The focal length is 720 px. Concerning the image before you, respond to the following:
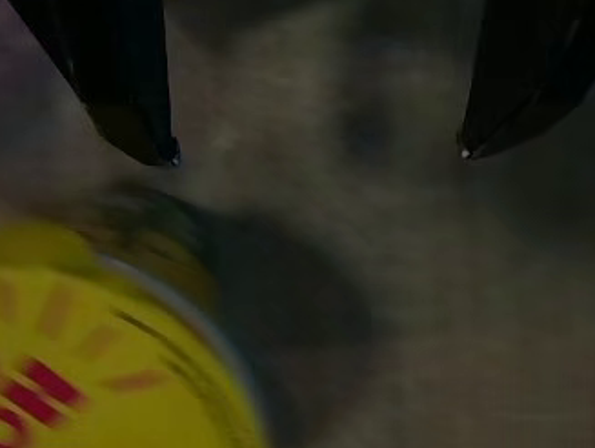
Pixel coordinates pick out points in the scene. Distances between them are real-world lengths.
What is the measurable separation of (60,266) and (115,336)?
0.048ft

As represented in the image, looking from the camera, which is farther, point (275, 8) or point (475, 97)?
point (275, 8)

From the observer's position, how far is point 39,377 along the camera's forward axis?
12.3 centimetres

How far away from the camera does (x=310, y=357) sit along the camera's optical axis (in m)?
0.256

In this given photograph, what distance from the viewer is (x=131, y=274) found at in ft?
0.399

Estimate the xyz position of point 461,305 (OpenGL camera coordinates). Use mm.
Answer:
(56, -29, -255)

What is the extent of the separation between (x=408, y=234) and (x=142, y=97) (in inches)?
6.46

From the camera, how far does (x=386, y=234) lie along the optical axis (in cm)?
24.4

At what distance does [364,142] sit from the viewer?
0.767 ft

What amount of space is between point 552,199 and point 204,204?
11.5 cm

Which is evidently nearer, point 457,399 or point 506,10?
point 506,10

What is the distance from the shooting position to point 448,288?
25.2 centimetres

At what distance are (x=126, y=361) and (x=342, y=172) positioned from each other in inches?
5.07

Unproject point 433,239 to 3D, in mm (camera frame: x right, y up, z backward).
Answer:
(45, -6, -246)

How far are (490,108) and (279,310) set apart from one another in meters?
0.155

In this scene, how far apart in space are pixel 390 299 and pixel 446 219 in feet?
0.110

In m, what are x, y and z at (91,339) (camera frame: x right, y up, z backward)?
(-0.035, -0.020, -0.120)

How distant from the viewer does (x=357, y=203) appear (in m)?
0.240

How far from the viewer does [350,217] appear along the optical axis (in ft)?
0.791

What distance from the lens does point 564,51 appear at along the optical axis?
84 millimetres

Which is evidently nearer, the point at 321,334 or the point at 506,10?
the point at 506,10
